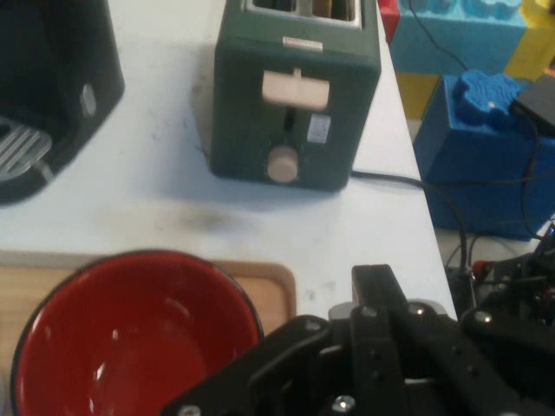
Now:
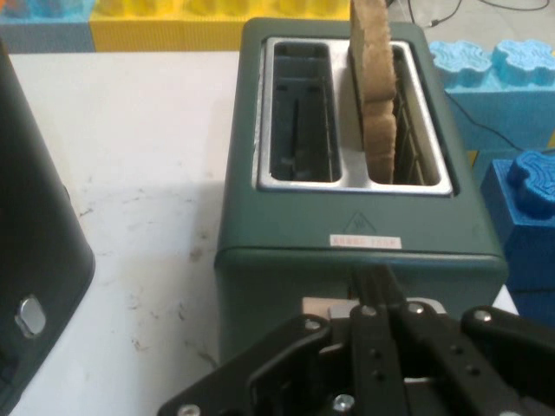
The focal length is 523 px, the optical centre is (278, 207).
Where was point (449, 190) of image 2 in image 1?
[359, 24]
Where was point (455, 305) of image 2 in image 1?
[352, 90]
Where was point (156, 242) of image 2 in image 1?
[168, 78]
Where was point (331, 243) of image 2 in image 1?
[283, 41]
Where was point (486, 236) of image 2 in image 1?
[373, 49]
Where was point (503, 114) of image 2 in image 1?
[464, 42]
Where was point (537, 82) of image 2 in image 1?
[496, 16]
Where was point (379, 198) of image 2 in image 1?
[316, 24]
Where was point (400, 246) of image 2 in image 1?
[321, 47]
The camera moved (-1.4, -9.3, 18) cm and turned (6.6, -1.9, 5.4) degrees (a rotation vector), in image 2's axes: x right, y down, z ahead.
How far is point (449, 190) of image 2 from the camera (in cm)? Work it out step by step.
In image 1: (359, 24)
Lens distortion: small
Without the rotation = (359, 24) rotated by (-6.6, 1.9, -5.4) degrees = (359, 81)
Disparity in y = 81 - 190 = -109 px
Pixels from centre = 81 - 207 = -126 px
Depth = (focal length × move down - pixels from centre × move ahead) / disparity = (523 × (-9.3) - (-126) × 18) / (-109) = (-4863.9 - (-2268)) / (-109) = -2595.9 / (-109) = 23.8 cm
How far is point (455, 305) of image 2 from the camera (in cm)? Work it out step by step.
In image 1: (352, 90)
Lens distortion: small
Without the rotation = (352, 90) rotated by (-6.6, 1.9, -5.4) degrees = (360, 144)
Disparity in y = 144 - 305 = -161 px
Pixels from centre = 144 - 207 = -63 px
Depth = (focal length × move down - pixels from centre × move ahead) / disparity = (523 × (-9.3) - (-63) × 18) / (-161) = (-4863.9 - (-1134)) / (-161) = -3729.9 / (-161) = 23.2 cm
